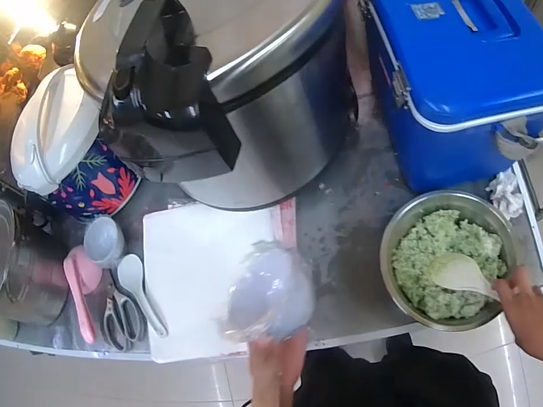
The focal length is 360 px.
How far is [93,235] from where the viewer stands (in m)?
0.638

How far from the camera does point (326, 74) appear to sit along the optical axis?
444 millimetres

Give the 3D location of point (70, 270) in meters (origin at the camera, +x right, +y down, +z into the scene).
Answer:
(-0.399, 0.129, 0.603)

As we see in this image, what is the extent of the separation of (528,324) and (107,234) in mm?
705

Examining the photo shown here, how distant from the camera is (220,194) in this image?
0.630 metres

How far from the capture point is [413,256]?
0.514 m

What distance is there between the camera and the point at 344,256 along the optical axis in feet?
1.856

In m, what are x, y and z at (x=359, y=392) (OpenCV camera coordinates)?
(0.244, 0.609, 0.997)

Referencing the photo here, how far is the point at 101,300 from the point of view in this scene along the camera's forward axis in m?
0.618

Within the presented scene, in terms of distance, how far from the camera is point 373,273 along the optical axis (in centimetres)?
54.7

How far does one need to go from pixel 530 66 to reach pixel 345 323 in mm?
460

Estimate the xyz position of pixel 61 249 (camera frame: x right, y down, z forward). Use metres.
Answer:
(-0.480, 0.104, 0.690)

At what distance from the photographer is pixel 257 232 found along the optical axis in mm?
609

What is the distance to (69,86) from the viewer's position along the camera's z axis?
0.573 m
